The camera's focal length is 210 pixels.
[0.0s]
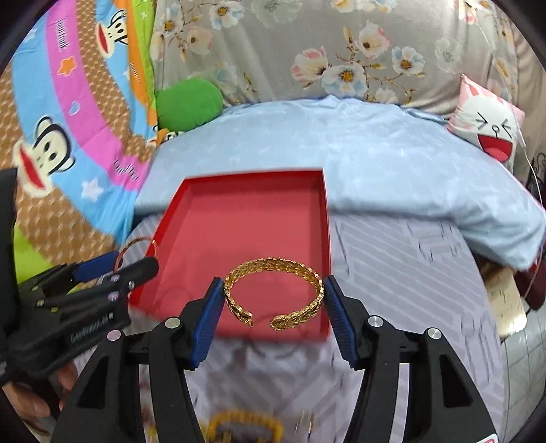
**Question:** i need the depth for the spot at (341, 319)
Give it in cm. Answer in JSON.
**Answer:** {"result_cm": 7.8}

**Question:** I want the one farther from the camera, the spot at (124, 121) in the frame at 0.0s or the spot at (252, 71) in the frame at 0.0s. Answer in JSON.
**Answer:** {"result": "spot at (252, 71) in the frame at 0.0s"}

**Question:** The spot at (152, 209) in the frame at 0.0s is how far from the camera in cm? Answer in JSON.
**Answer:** {"result_cm": 41.1}

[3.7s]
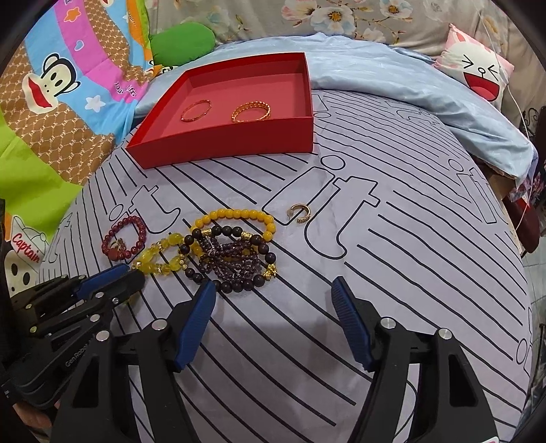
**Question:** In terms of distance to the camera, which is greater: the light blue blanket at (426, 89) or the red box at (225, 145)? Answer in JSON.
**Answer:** {"result": "light blue blanket"}

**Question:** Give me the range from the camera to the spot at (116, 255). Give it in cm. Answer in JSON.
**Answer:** {"result_cm": 16.1}

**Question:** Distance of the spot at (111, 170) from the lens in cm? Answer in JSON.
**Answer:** {"result_cm": 27.7}

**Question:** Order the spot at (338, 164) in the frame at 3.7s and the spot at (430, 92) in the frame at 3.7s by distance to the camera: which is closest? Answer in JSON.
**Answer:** {"result": "spot at (338, 164) in the frame at 3.7s"}

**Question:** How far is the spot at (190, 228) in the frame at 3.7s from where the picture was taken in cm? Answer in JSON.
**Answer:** {"result_cm": 17.9}

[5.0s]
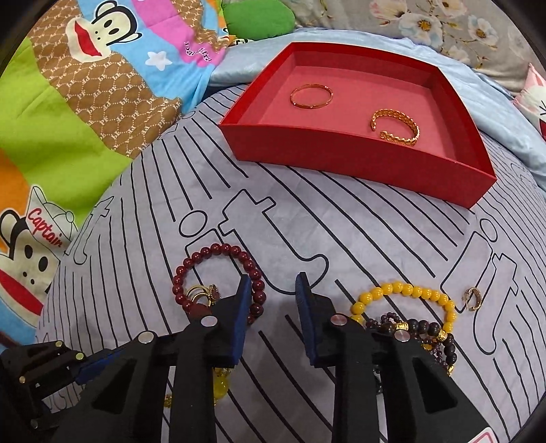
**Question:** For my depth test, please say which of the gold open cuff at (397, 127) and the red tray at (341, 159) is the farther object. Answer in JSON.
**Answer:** {"result": "gold open cuff"}

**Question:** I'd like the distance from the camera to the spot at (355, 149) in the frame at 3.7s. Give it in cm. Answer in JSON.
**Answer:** {"result_cm": 21.6}

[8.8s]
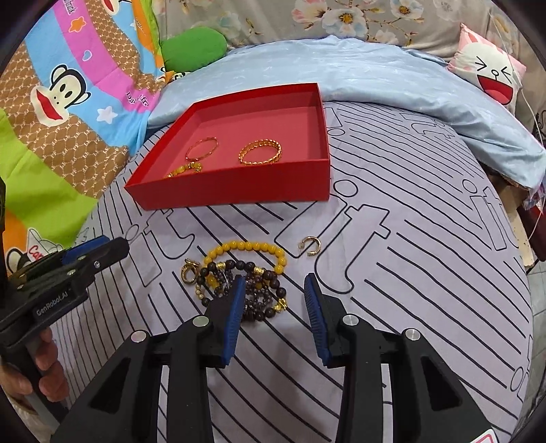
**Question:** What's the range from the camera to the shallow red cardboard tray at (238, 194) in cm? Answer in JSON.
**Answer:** {"result_cm": 20.6}

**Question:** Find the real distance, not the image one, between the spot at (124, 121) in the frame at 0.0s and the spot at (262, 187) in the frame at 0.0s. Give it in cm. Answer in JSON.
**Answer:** {"result_cm": 55.1}

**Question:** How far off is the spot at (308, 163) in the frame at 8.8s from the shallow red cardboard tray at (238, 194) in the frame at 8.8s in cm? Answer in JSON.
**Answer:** {"result_cm": 7.8}

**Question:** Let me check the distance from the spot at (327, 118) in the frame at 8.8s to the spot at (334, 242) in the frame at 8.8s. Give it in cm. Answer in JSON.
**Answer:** {"result_cm": 22.9}

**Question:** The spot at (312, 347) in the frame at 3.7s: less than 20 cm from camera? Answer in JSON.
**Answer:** {"result": true}

